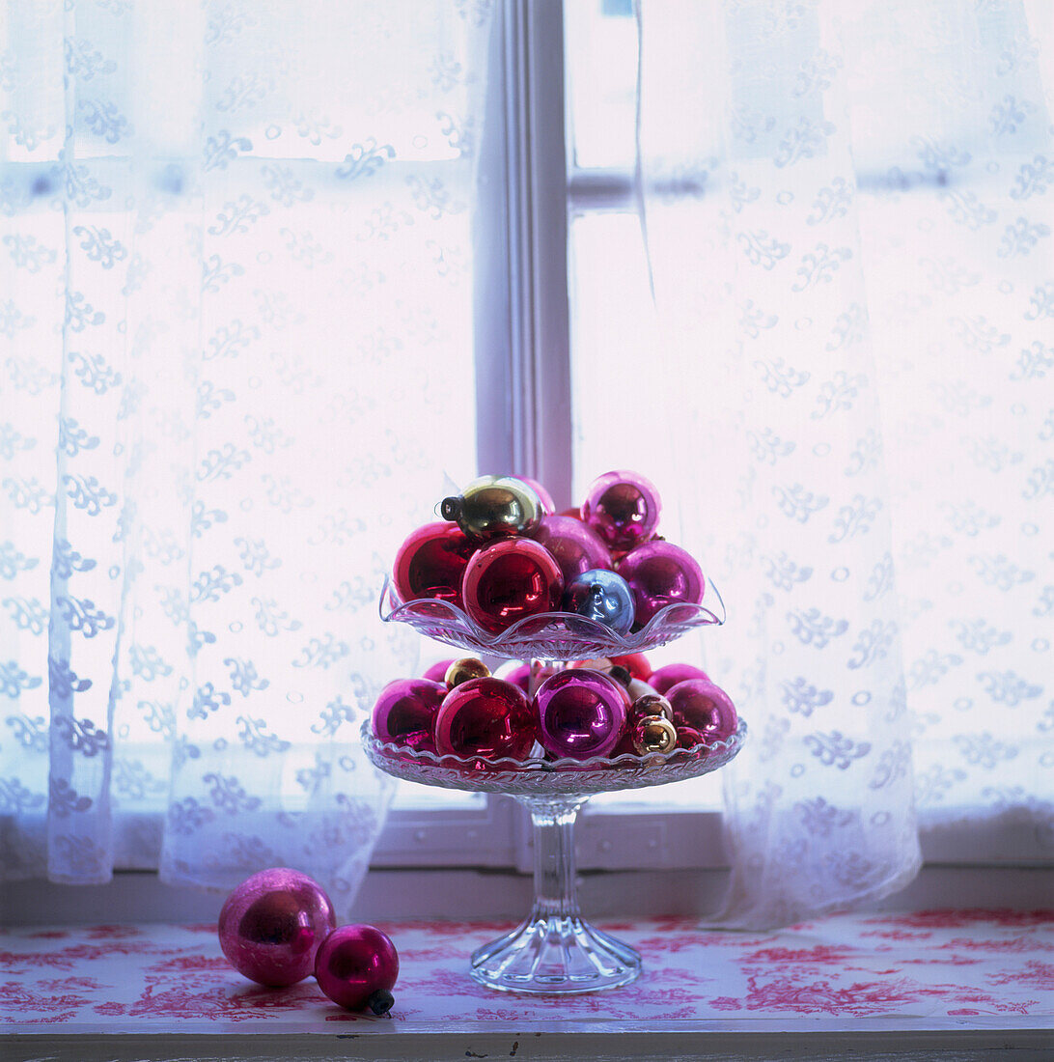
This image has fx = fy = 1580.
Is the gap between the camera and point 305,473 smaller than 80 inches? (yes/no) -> yes
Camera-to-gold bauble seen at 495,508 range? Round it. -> The camera is 38 inches from the gold bauble seen at 495,508.
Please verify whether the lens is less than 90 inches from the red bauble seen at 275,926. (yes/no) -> yes
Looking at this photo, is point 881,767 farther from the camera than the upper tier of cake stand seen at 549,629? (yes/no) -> yes
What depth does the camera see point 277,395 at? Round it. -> Around 44 inches.
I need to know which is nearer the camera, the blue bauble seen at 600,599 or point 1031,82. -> Pretty sure it's the blue bauble seen at 600,599.
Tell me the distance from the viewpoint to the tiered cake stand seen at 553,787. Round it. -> Around 38 inches.
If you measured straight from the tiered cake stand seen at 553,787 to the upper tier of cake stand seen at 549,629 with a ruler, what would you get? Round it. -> That's roughly 4 inches.
